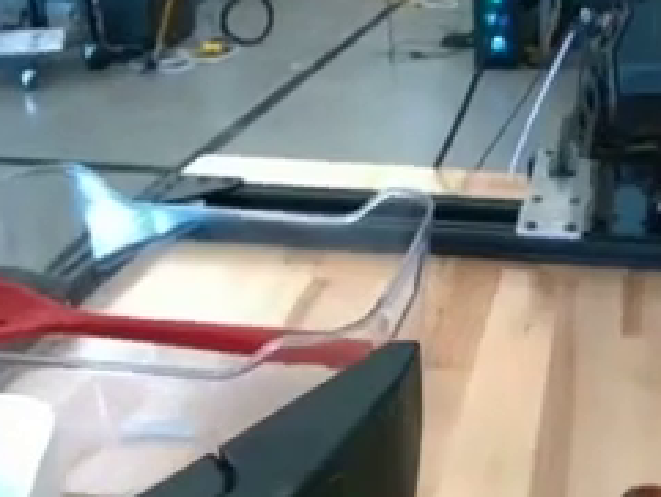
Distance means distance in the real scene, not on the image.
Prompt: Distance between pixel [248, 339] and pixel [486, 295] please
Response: 0.183 meters

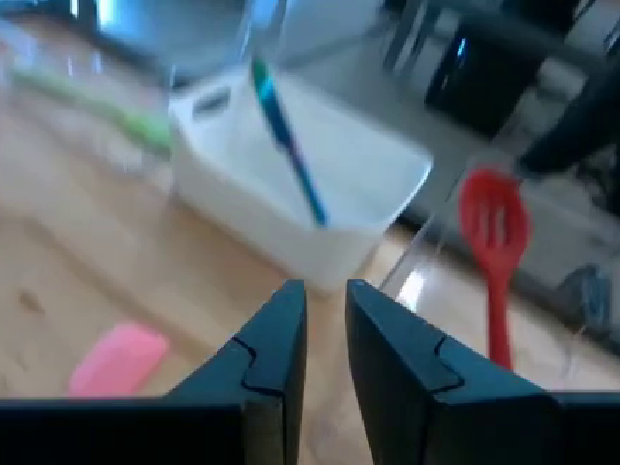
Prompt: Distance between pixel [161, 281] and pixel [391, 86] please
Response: 2.759 meters

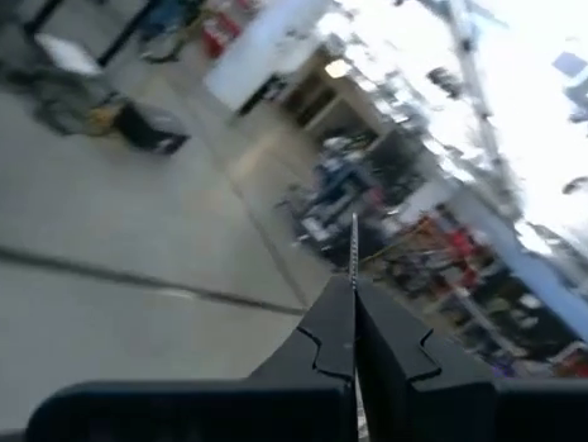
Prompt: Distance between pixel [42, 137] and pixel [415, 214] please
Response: 3.687 meters

